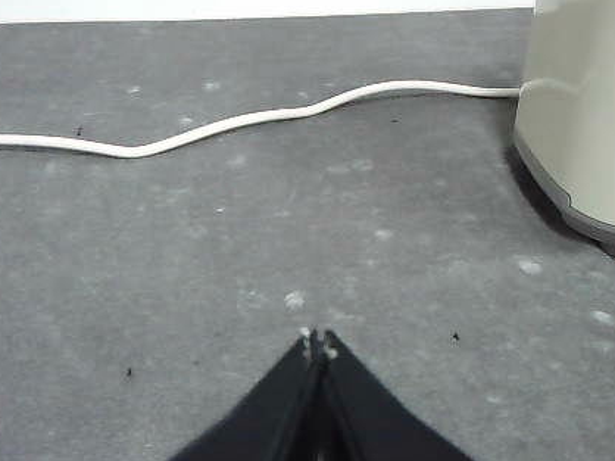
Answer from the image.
> Looking at this photo, is pixel 133,206 or pixel 581,176 farther from where the picture was taken?
pixel 133,206
> Is pixel 44,18 further back in the scene than pixel 383,143? True or false?
true
> Report the depth value at pixel 567,411. Measure in inches.
about 10.4 inches
> Please tell me the depth of pixel 553,16 as seen from the camera. Measure in inches.
about 14.1 inches
> Range to pixel 46,15 (inches)?
about 27.9 inches
> Distance of pixel 133,206 relative to pixel 553,16 (inches)?
about 10.3 inches
